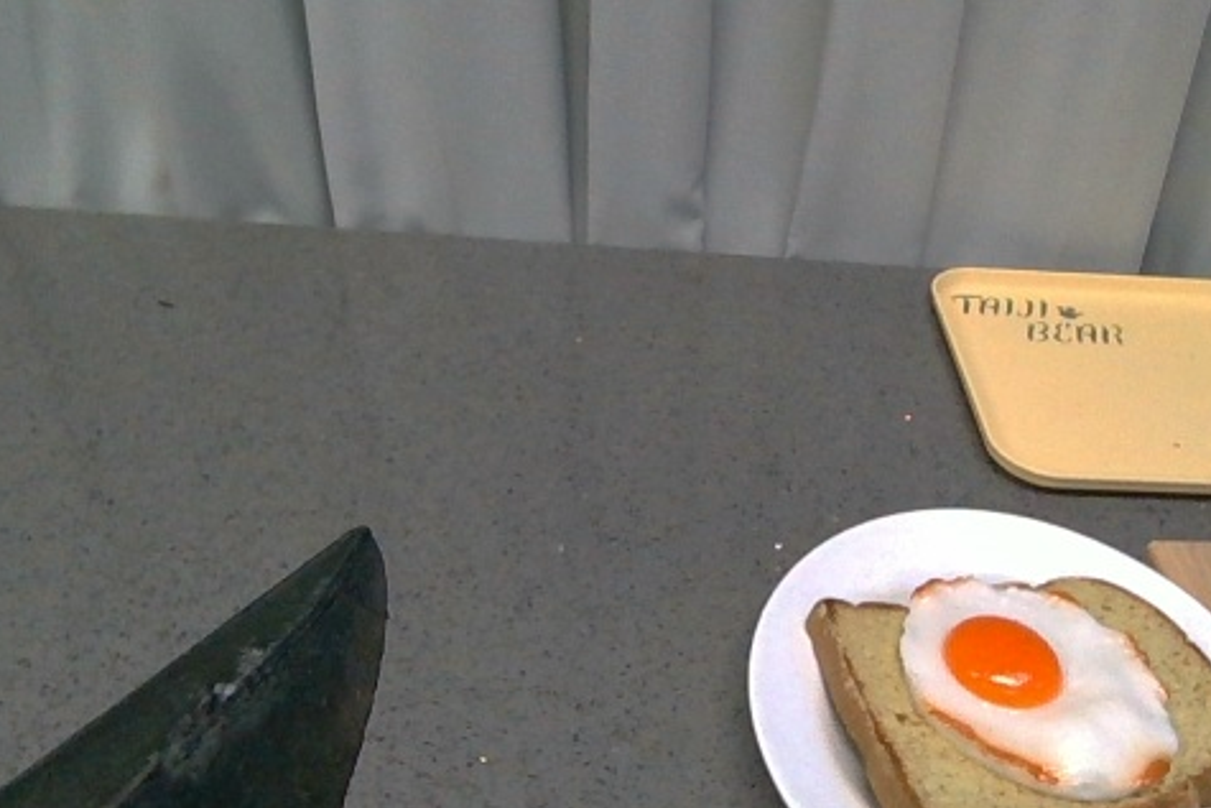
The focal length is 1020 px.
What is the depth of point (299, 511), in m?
0.486
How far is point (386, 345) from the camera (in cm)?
61.6
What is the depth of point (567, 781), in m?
0.370
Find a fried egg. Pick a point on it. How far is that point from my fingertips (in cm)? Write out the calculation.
Where the fingertips would meet: pixel (813, 564), depth ≈ 10.2 cm
Fried egg: pixel (1049, 694), depth ≈ 34.1 cm
Ahead = object depth − fingertip depth = 34.1 − 10.2 = 23.9 cm
Right of the fingertips ≈ 10.4 cm
Down from the fingertips ≈ 8.7 cm
Straight-line distance = √(ahead² + right² + down²) = √(23.9² + 10.4² + 8.7²) = 27.5 cm
